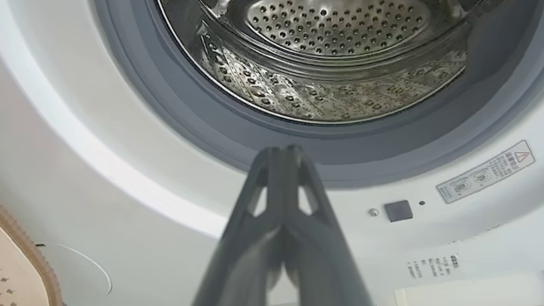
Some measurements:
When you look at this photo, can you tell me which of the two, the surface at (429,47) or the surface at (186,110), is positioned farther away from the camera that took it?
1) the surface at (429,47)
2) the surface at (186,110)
1) the surface at (429,47)
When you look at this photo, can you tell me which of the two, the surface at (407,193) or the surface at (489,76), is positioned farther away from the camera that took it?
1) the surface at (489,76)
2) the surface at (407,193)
2) the surface at (407,193)
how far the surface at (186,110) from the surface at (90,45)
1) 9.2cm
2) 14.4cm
1) 9.2cm
